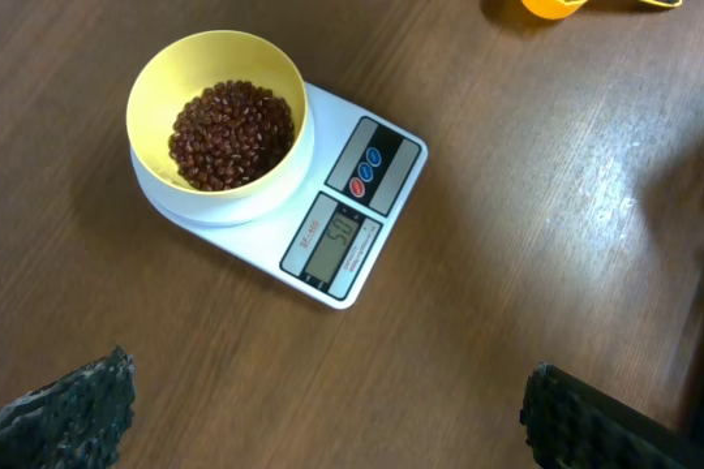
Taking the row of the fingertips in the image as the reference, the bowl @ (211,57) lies above it.
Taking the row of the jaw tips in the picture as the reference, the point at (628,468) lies below it.
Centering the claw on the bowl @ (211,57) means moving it 0.090 m to the left and 0.053 m up.
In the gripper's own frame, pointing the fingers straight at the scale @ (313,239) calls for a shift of 0.017 m to the left and 0.072 m down.
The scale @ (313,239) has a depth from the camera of 0.321 m.
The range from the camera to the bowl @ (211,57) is 0.307 m.
